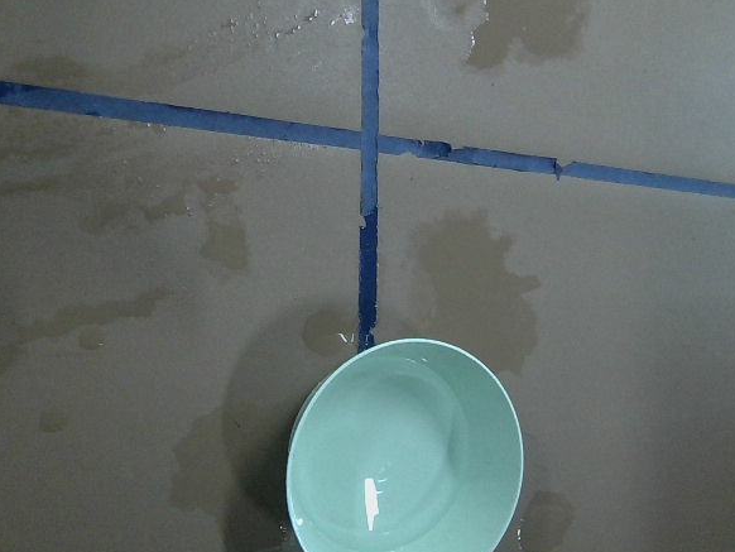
please estimate depth for the spot at 398,109
No need to be exact.

32 centimetres

please estimate depth for the spot at 658,68
No need to be exact.

40 centimetres

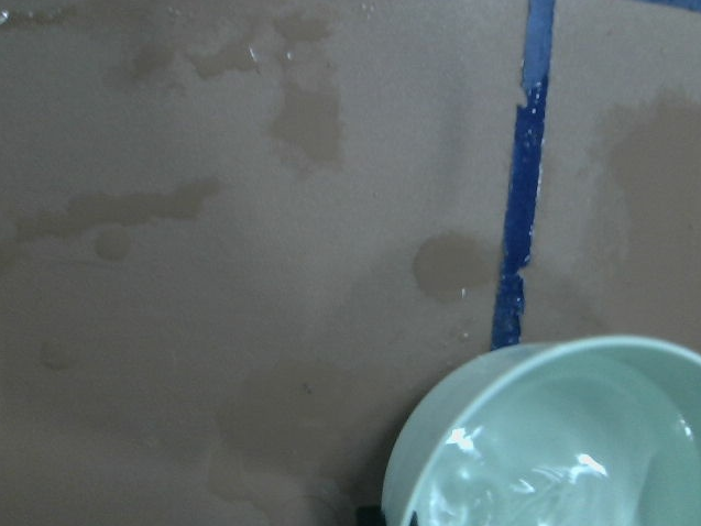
please estimate depth for the spot at 162,414
No need to be exact.

16 centimetres

please estimate depth for the spot at 220,380
No need to be exact.

16 centimetres

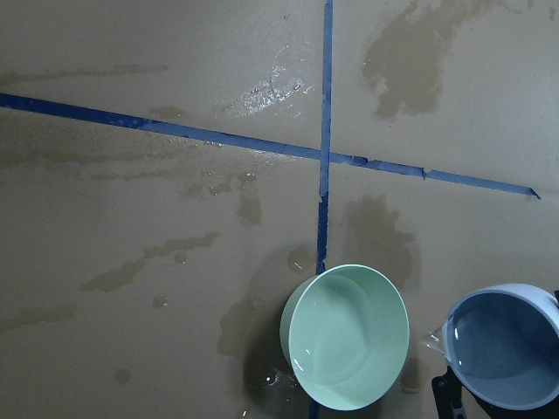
please estimate depth for the spot at 116,103
No need to be exact.

32 centimetres

please estimate depth for the spot at 393,69
No need to be exact.

44 centimetres

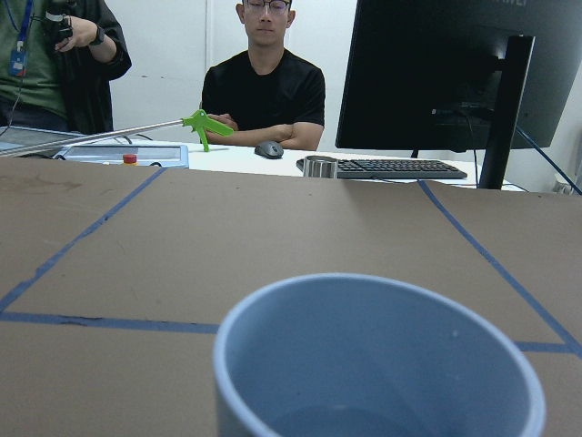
please estimate depth for the spot at 473,409
No need to be exact.

12 centimetres

please estimate depth for the spot at 149,177
No need to be exact.

61 centimetres

